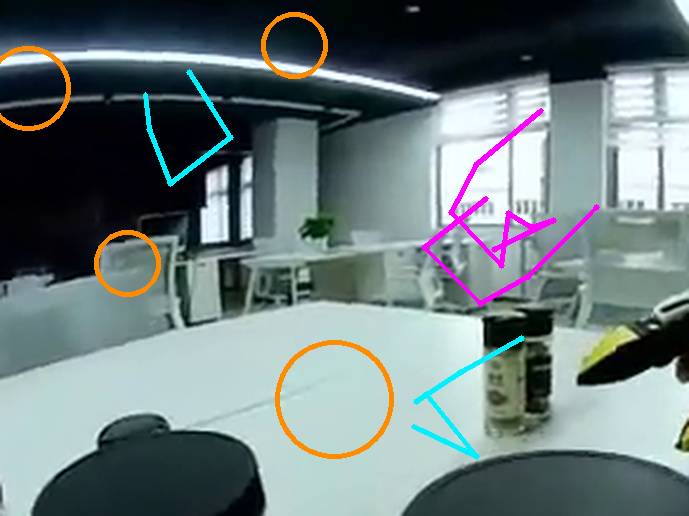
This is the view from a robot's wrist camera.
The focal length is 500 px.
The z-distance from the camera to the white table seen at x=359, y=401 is 54 cm.
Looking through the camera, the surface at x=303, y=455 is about 42 cm away.
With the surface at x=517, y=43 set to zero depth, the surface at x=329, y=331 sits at -316 cm.
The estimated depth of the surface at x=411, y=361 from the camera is 68 cm.
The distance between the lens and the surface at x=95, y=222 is 510 cm.
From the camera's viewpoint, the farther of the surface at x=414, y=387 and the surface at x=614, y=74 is the surface at x=614, y=74.
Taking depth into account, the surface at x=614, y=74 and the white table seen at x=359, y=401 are 487 cm apart.
